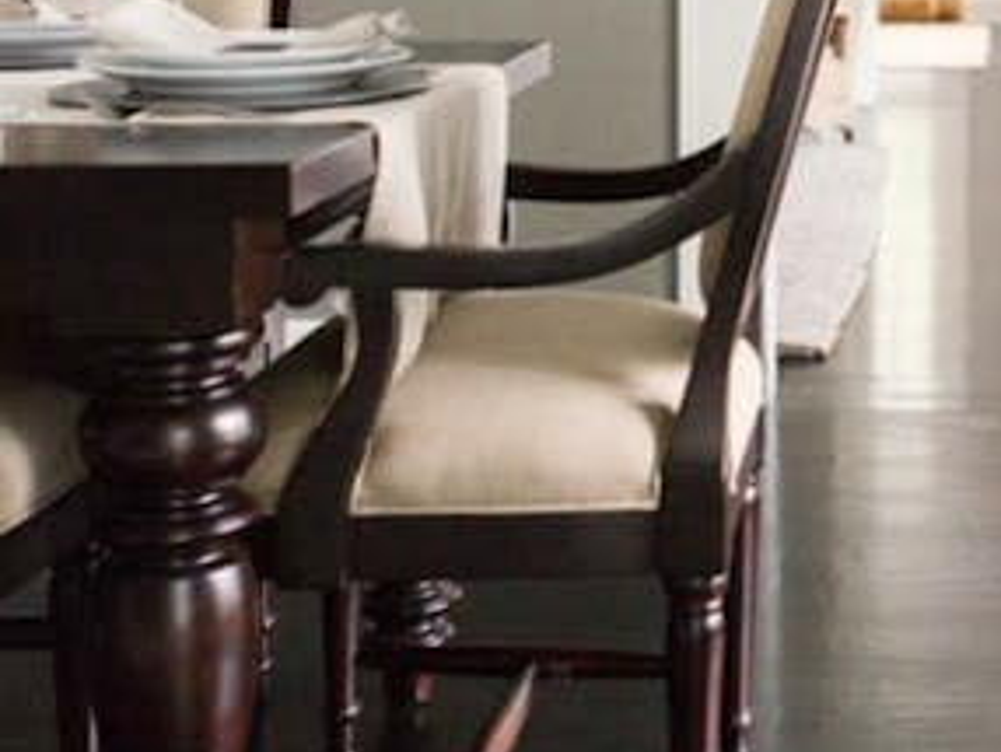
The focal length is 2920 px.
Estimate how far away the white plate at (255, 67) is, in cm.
261.1
